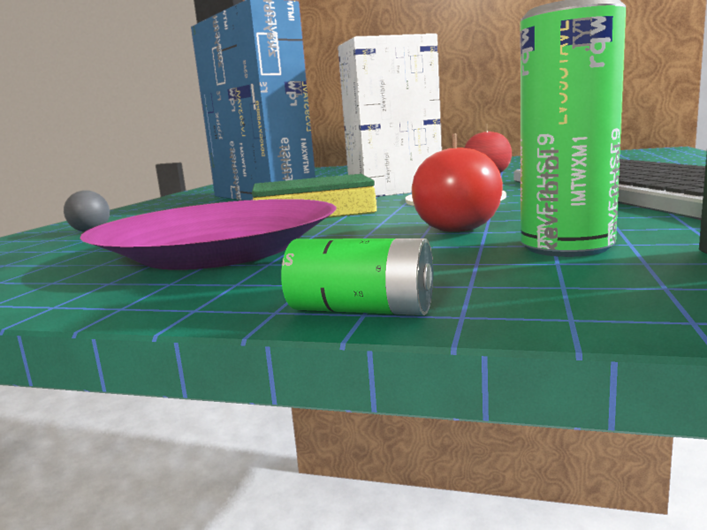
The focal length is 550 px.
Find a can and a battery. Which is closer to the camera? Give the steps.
Can: pixel (571, 125), depth ≈ 29.1 cm
Battery: pixel (359, 275), depth ≈ 23.0 cm
Depths: 23.0 < 29.1
Closer to the camera: battery
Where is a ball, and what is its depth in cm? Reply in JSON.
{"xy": [86, 210], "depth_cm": 51.0}
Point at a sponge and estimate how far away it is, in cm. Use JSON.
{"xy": [327, 189], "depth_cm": 49.6}
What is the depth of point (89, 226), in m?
0.518
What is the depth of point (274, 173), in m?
0.612
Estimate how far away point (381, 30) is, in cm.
99.8
